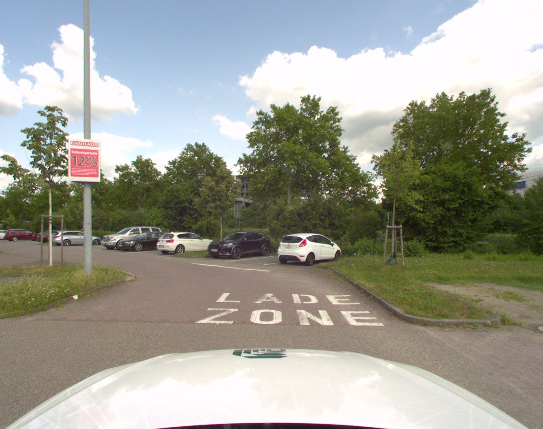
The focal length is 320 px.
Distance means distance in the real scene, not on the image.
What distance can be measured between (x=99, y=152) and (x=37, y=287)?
400 cm

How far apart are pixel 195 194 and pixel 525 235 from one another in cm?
2737

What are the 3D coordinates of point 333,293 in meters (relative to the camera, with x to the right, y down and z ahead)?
(1.51, 1.94, 8.07)

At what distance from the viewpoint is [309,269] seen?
517 inches

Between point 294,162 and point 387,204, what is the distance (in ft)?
58.3

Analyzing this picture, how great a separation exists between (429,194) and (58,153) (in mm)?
18238

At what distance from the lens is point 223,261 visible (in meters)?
16.2

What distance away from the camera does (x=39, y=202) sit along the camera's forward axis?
65646 mm

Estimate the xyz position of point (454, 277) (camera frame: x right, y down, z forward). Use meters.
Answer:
(5.20, 1.78, 9.51)

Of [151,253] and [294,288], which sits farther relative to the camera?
[151,253]

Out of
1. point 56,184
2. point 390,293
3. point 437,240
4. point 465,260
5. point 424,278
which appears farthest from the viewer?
point 437,240

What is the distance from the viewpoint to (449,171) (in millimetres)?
20415

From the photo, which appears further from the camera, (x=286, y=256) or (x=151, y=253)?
(x=151, y=253)

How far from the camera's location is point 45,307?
5906mm

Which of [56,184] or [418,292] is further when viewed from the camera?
[56,184]

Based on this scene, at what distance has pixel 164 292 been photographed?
774cm

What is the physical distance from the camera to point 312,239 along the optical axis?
1535 centimetres

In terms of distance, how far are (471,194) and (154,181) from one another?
151ft

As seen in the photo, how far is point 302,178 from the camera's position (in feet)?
109

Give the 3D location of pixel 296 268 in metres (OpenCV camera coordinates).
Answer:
(0.97, 2.18, 13.07)

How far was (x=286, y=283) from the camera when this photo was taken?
9407 millimetres

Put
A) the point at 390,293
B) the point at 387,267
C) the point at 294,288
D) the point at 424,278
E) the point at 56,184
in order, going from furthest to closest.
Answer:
the point at 56,184
the point at 387,267
the point at 424,278
the point at 294,288
the point at 390,293

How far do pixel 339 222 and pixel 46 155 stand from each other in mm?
18369
